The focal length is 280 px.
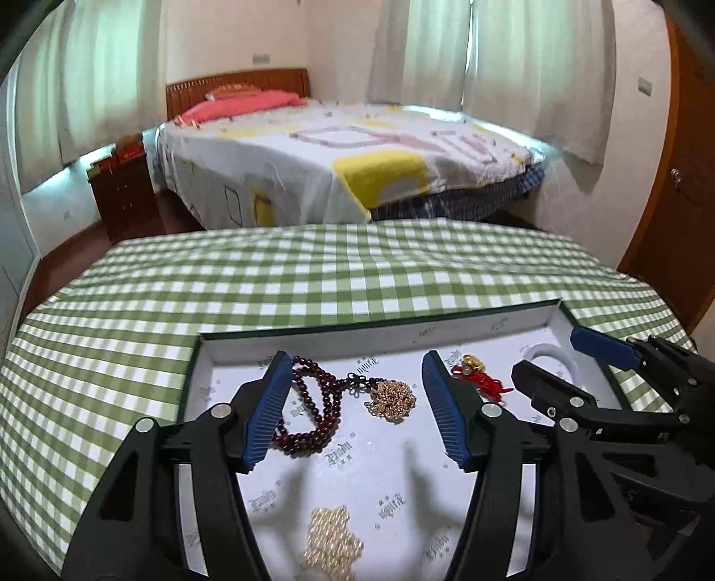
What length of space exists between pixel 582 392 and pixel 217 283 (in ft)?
1.038

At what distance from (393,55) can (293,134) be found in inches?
59.30

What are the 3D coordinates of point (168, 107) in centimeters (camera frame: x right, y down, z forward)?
(-141.9, -135.9, 135.2)

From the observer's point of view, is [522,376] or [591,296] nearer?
[522,376]

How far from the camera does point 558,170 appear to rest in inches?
44.48

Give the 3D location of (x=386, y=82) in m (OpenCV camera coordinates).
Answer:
(0.200, -1.450, 1.529)

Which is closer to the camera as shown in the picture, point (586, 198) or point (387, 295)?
point (387, 295)

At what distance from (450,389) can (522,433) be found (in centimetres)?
3.2

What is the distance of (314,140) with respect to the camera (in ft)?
1.705

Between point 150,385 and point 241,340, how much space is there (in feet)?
0.328

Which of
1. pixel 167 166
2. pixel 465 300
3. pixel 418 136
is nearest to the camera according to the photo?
pixel 465 300

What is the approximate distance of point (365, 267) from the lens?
290mm

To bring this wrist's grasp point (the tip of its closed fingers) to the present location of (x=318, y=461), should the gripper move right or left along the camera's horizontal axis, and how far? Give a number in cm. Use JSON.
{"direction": "left", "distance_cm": 2.4}

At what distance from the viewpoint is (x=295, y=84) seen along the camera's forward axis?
6.645ft

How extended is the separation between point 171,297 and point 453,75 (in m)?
1.776

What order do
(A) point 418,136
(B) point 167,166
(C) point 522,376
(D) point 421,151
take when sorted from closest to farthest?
(C) point 522,376, (D) point 421,151, (A) point 418,136, (B) point 167,166

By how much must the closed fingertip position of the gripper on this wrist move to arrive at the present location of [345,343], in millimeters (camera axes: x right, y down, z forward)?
(-9, 5, 70)

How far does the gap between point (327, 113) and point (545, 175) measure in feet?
4.042

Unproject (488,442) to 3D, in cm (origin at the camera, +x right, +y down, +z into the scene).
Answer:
(3.8, 4.4, 6.4)

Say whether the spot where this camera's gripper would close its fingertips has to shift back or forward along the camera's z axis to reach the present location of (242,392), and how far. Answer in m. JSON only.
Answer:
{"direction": "back", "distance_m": 0.045}

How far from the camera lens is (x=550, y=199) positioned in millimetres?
1252

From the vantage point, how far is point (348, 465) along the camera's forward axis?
0.480 ft

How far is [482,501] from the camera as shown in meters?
0.043

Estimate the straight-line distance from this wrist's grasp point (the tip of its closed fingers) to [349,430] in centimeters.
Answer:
6.8

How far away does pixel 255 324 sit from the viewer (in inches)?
9.16

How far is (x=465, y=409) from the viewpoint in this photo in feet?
0.256

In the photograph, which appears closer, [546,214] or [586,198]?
[586,198]
